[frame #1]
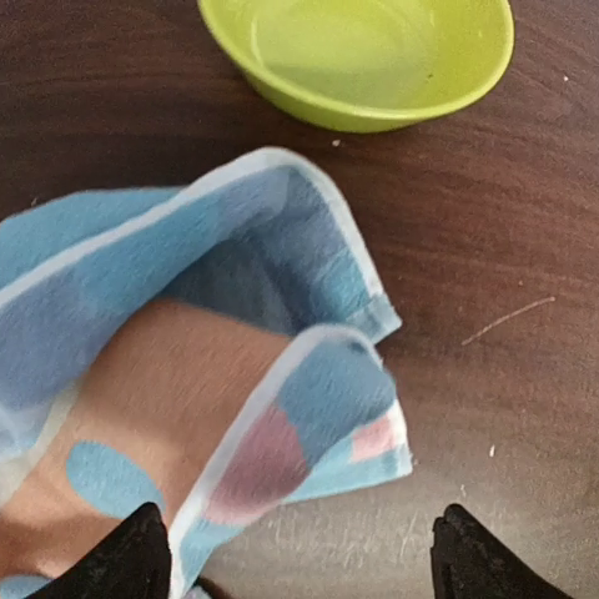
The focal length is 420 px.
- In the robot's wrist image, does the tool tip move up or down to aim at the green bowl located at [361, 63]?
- I'd say up.
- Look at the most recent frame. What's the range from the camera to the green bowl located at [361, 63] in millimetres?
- Maybe 157mm.
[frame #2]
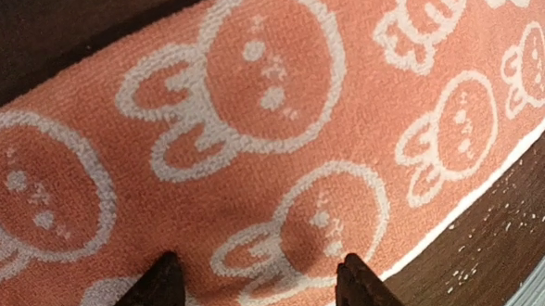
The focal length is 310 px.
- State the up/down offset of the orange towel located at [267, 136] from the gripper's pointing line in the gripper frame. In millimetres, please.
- Should be 41mm up.
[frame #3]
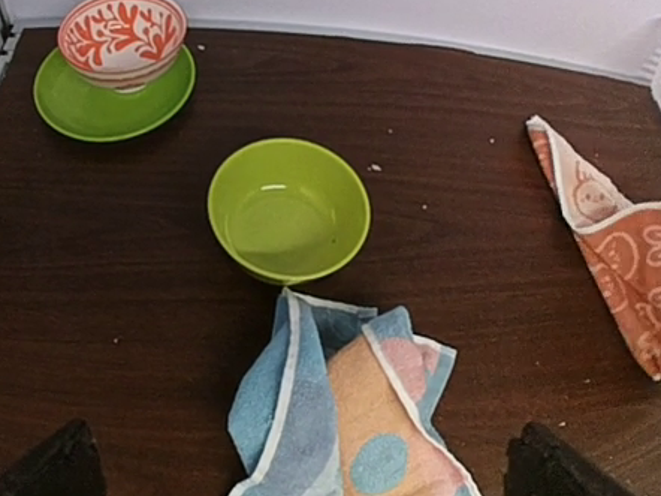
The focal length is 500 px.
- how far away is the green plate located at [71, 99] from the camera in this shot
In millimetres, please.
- 421mm from the camera.
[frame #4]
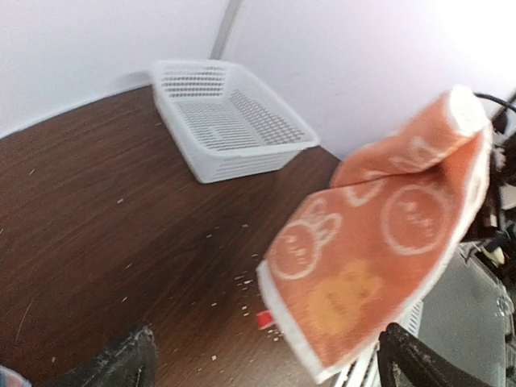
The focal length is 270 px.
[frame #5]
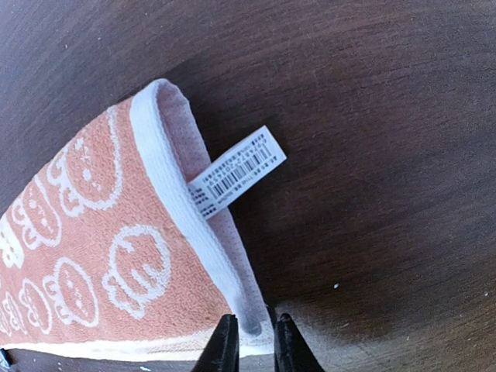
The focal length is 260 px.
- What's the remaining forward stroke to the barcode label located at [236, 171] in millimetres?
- Looks like 25mm.
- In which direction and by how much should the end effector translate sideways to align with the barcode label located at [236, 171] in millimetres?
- Best guess: 7mm left.
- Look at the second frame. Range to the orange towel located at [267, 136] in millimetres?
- I'd estimate 92mm.
